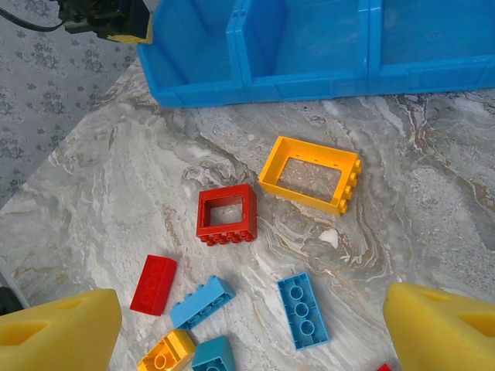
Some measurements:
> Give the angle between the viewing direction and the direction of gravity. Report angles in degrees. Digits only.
34
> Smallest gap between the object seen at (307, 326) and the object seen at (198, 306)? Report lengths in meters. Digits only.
0.048
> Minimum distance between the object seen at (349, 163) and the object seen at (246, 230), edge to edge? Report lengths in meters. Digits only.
0.011
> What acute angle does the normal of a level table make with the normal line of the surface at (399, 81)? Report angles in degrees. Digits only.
85
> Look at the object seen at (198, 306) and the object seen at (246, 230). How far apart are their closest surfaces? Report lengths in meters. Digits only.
0.040
